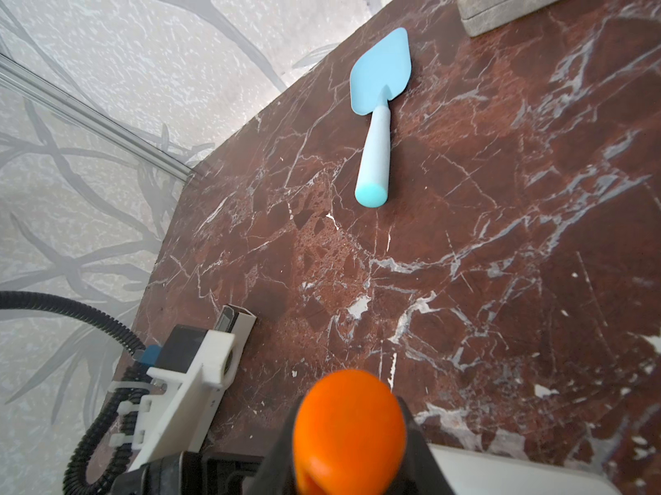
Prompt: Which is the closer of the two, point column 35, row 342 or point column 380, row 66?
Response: Point column 380, row 66.

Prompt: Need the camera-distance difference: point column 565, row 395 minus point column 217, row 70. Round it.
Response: Roughly -40 cm.

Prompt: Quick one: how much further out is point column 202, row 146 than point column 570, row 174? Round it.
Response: Roughly 54 cm.

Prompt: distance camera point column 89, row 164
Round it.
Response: Roughly 63 cm.

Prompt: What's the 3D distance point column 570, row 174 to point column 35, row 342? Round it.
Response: Roughly 79 cm.

